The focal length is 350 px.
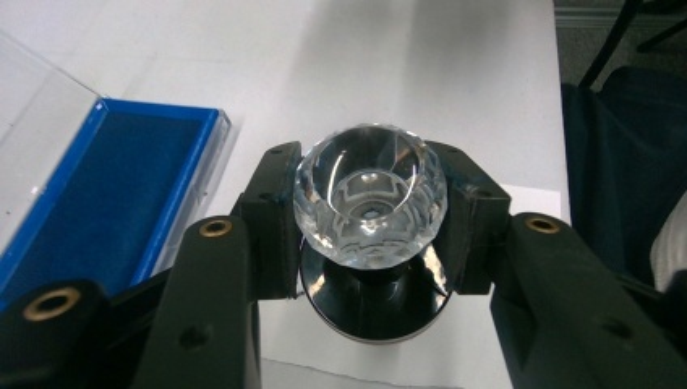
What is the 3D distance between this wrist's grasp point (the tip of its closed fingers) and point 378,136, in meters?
0.022

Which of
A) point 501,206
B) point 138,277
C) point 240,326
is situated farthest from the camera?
point 138,277

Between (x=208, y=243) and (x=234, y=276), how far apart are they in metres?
0.013

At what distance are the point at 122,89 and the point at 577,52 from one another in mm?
1130

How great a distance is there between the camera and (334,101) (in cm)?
21.7

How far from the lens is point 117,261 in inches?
6.80

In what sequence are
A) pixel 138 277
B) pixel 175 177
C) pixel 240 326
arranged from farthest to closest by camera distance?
1. pixel 175 177
2. pixel 138 277
3. pixel 240 326

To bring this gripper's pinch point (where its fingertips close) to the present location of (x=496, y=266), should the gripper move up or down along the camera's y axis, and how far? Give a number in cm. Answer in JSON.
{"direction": "down", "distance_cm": 2.1}

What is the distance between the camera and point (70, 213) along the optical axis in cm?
18.8

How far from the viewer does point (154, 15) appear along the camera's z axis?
0.275 m

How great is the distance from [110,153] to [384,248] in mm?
193

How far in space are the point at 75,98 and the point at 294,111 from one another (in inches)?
6.38

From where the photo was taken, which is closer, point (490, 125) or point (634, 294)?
point (634, 294)

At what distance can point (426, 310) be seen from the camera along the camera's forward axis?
0.098 m

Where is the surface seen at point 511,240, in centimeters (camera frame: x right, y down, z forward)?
(3.5, 1.0, 7.4)

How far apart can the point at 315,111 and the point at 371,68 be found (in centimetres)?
4.7

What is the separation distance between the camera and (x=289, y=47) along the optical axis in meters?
0.242

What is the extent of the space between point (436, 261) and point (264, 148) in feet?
0.454

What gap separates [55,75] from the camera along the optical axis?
0.847 ft

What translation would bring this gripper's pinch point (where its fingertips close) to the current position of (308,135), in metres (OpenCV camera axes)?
(-0.026, -0.031, 0.101)

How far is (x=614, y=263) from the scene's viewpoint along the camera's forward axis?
19.8cm

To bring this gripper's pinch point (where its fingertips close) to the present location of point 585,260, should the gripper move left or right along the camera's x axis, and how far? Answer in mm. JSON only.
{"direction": "right", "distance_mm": 40}

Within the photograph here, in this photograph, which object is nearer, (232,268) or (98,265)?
(232,268)

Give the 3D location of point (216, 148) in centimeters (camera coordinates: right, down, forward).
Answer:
(-7.5, -2.7, 20.6)

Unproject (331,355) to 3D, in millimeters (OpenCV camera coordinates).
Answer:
(-6, 72, 157)

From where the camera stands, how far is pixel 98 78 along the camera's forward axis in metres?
0.252

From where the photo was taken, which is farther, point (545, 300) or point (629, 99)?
point (629, 99)
